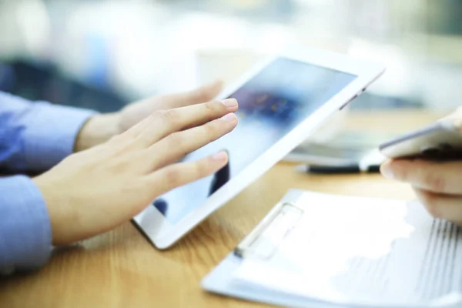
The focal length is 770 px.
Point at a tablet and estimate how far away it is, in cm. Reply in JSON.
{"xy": [260, 132], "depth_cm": 66.7}
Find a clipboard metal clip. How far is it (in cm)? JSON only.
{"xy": [269, 232], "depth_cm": 60.2}
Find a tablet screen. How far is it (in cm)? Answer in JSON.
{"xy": [258, 124], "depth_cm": 67.9}
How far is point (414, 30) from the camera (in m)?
0.955
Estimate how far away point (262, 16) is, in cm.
101.3
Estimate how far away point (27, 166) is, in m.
0.795
